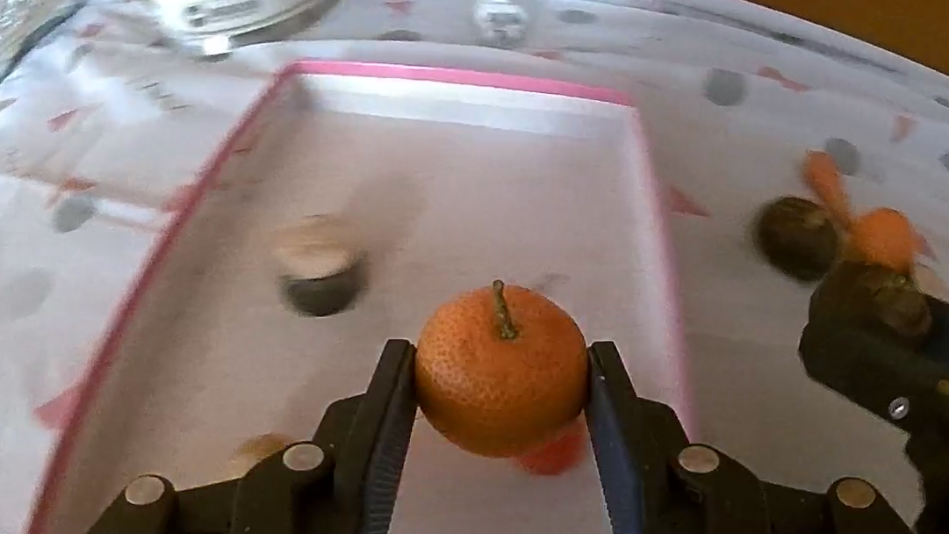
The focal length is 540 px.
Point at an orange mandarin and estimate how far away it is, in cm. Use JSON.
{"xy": [498, 367], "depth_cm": 10.3}
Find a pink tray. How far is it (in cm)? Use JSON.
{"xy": [656, 232], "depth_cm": 20.2}
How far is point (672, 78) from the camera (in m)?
0.332
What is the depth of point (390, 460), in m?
0.087
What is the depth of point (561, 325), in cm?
11.2
